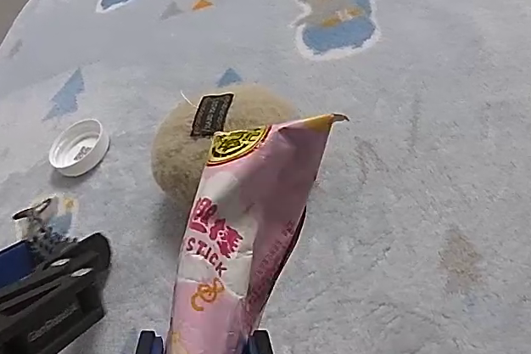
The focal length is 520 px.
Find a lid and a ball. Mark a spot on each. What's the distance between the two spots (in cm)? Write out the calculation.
Lid: pixel (79, 147), depth ≈ 33.0 cm
Ball: pixel (190, 154), depth ≈ 22.9 cm
Offset across the image ≈ 7.7 cm
Depth offset = 33.0 - 22.9 = 10.1 cm
Straight-line distance = √(offset across the image² + depth offset²) = √(7.7² + 10.1²) = 12.7 cm
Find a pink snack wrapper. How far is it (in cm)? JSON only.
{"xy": [241, 237], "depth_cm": 12.1}
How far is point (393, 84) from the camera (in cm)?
25.3
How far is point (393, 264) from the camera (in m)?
0.20
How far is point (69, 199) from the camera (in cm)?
30.6
